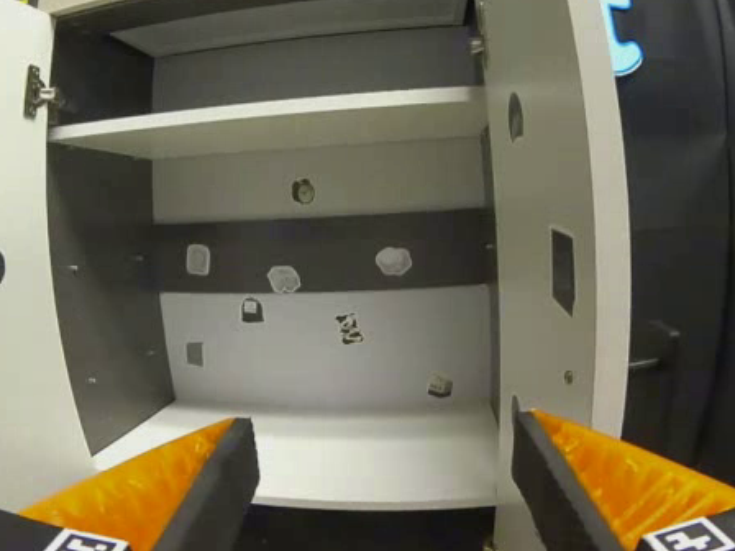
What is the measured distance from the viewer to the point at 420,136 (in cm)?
19.2

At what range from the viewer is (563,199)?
2.49 inches

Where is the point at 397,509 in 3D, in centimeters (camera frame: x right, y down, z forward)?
(0.9, 8.2, 14.7)

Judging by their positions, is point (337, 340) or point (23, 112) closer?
point (23, 112)

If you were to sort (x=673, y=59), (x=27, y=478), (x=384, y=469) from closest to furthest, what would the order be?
(x=27, y=478), (x=384, y=469), (x=673, y=59)

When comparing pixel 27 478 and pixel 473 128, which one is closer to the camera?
pixel 27 478

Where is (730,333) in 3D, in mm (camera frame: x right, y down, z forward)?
(221, 52, 268)

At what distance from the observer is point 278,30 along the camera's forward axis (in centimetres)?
17.9

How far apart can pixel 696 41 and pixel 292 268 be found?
294mm

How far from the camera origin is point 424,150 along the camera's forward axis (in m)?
0.204

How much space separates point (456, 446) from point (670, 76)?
0.265m

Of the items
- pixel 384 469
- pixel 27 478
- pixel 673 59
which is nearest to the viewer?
pixel 27 478

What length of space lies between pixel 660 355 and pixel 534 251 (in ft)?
0.826

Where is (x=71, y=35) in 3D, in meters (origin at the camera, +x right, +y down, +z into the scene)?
(-0.103, -0.087, 0.141)

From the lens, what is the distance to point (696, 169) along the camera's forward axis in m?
0.264

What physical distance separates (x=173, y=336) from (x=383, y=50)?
168 mm

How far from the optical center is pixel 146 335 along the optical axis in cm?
20.8

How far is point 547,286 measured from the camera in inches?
3.00

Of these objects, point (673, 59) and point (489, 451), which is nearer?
point (489, 451)

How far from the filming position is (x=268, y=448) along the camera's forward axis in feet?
0.603

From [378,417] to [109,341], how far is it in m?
0.111

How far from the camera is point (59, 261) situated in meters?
0.150

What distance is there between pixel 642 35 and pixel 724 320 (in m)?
0.208
